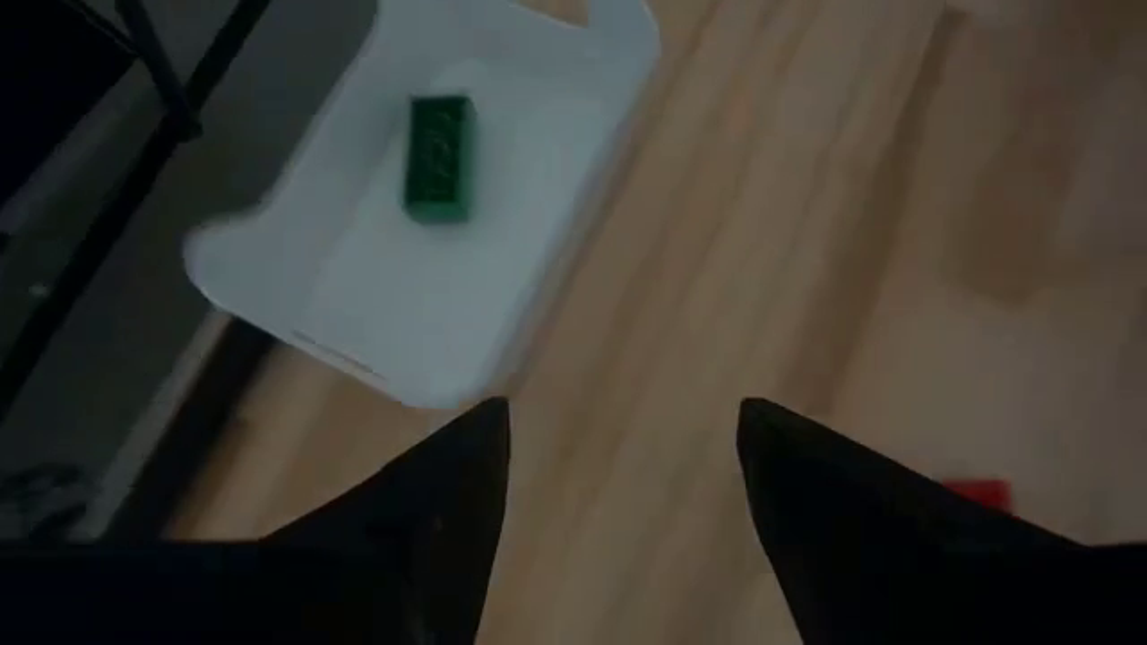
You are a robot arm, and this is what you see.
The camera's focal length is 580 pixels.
[INFO] length (the green block at (439,151)): 0.068 meters
[INFO] depth reading for the green block at (439,151): 0.296 meters
[INFO] width across the green block at (439,151): 0.033 meters
